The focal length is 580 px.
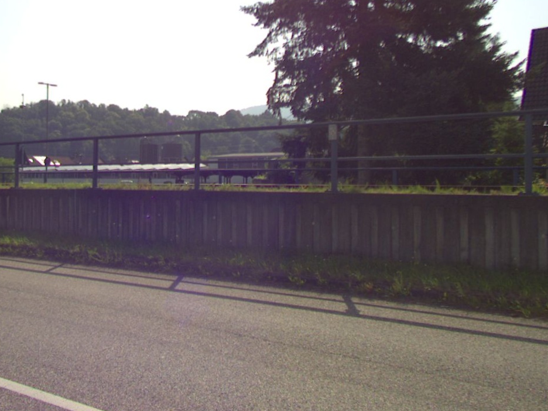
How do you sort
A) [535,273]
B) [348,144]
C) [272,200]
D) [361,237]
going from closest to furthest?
[535,273] < [361,237] < [272,200] < [348,144]

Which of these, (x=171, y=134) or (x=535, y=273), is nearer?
(x=535, y=273)

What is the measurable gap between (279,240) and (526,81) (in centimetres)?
2044

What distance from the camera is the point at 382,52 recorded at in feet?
78.8

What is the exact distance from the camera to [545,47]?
34247 millimetres

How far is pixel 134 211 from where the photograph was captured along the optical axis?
32.9 ft

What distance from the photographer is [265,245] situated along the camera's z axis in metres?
8.97

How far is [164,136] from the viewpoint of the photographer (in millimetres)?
10062

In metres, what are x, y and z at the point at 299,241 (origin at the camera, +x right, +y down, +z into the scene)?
(0.34, 0.50, 8.74)

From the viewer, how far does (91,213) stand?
10523mm

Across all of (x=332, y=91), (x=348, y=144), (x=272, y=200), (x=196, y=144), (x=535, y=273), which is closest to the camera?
(x=535, y=273)

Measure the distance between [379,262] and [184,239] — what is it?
3.21 meters

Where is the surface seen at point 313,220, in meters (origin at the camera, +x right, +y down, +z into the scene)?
(0.53, 0.20, 8.64)

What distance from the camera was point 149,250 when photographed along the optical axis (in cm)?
939

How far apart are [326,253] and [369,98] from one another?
647 inches

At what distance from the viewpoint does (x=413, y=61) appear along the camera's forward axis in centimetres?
2476

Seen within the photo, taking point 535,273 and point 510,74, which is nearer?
point 535,273

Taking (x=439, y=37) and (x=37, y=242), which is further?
(x=439, y=37)

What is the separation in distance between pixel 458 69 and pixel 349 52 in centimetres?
412

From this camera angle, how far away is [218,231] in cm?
932

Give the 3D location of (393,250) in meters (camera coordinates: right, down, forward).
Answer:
(1.50, 0.57, 8.21)

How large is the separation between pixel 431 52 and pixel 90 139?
2000 cm

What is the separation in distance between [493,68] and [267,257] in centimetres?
1777
